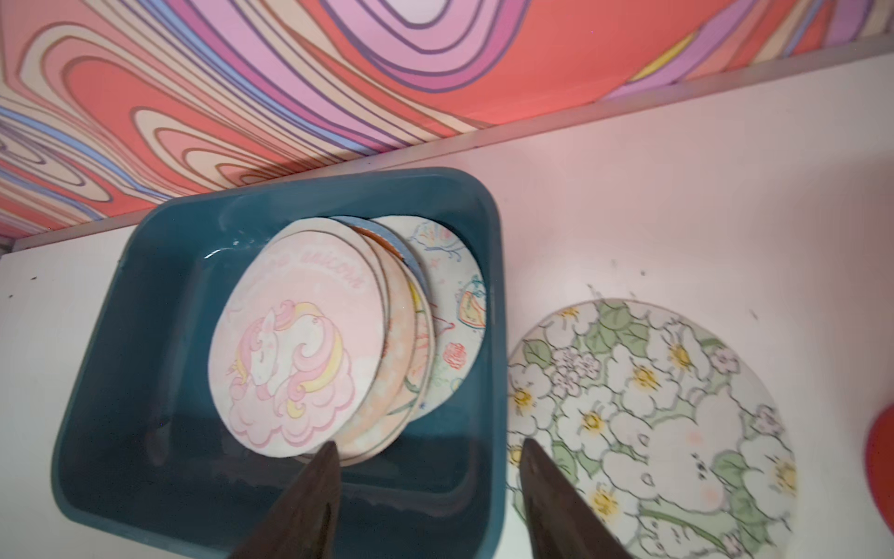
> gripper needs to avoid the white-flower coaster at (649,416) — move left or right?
Left
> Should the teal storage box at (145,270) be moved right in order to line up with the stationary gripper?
Yes
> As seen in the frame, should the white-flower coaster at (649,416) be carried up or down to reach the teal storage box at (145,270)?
Up
